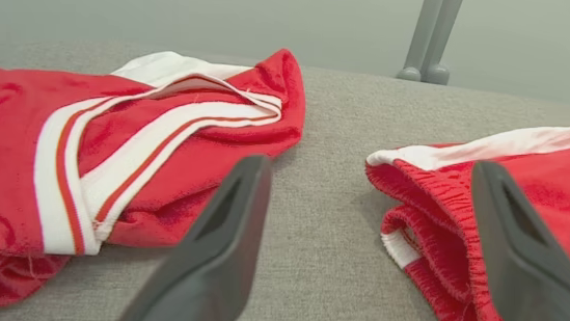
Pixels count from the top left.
- the point at [560, 295] depth: 6.7 cm
- the point at [331, 303] rearward offset from the point at [554, 271]: 15.6 cm
- nearer to lens (the point at [89, 18] / the point at [127, 126]): the point at [127, 126]
- estimated depth of the point at [221, 141]: 27.1 cm
- estimated 3D distance, the point at [127, 126] to the point at [560, 295]: 21.9 cm
- the point at [98, 138] depth: 24.1 cm
- the point at [89, 18] / the point at [331, 303] distance: 55.1 cm
